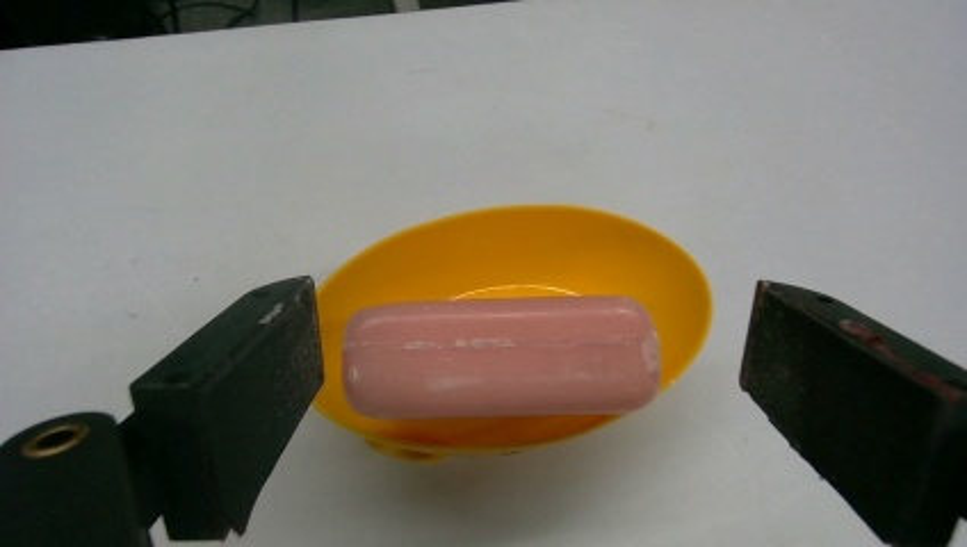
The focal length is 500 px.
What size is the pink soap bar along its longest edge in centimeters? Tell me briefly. 7.4 centimeters.
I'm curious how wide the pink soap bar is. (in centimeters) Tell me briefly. Best guess: 2.7 centimeters.
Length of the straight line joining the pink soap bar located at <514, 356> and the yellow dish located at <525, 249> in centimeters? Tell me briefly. Best guess: 6.3 centimeters.
